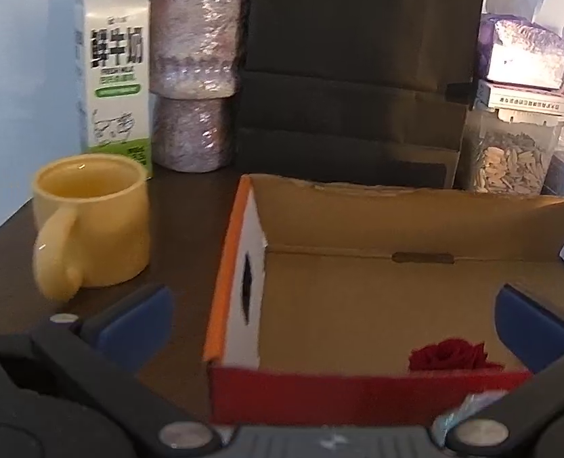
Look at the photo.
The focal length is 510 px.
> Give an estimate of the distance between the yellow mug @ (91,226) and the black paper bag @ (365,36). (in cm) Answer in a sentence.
Measured point to point, the yellow mug @ (91,226) and the black paper bag @ (365,36) are 34.8 centimetres apart.
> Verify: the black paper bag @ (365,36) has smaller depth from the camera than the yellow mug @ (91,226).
no
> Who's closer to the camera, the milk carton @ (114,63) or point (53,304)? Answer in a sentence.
Of the milk carton @ (114,63) and point (53,304), nearest the camera position is point (53,304).
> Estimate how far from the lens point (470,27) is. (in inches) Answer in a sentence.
From the lens, point (470,27) is about 19.1 inches away.
